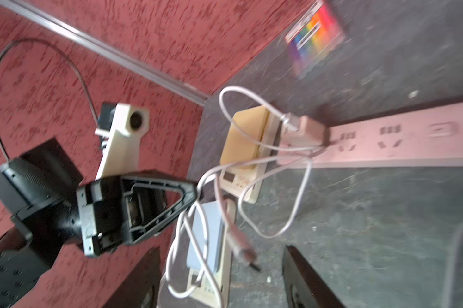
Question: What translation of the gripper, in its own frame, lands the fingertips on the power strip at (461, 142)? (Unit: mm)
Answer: 186 right / 13 up / 84 forward

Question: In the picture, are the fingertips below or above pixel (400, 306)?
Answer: above

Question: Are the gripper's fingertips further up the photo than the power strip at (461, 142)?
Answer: no

